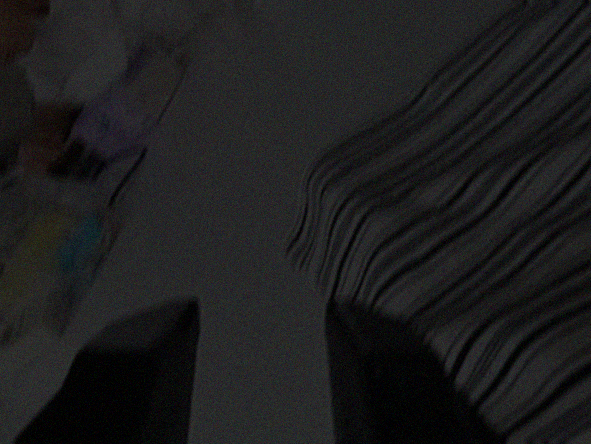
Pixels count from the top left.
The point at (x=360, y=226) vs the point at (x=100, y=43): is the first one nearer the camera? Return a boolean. True
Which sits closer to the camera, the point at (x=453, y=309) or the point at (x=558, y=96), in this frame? The point at (x=453, y=309) is closest.
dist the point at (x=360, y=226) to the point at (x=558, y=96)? About 10.1 cm, straight-line.
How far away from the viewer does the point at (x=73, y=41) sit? 105.1 cm.
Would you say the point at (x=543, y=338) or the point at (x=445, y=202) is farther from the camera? The point at (x=445, y=202) is farther.
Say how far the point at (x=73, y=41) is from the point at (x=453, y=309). 96.8 cm
